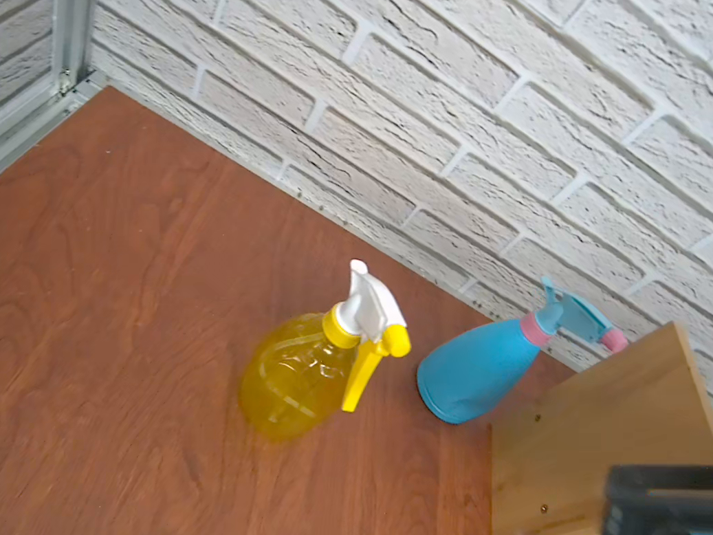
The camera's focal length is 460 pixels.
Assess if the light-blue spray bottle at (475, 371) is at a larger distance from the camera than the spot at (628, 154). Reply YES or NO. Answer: NO
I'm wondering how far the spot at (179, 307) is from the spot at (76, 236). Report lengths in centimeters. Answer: ~11.4 centimeters
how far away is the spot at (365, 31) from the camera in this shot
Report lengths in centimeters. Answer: The camera is 53.0 centimeters from the spot at (365, 31).
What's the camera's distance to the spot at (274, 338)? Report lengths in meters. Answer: About 0.380 meters.
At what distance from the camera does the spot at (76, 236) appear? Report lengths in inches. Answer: Maybe 16.3 inches.
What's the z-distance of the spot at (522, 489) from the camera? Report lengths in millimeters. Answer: Close to 472 millimeters.
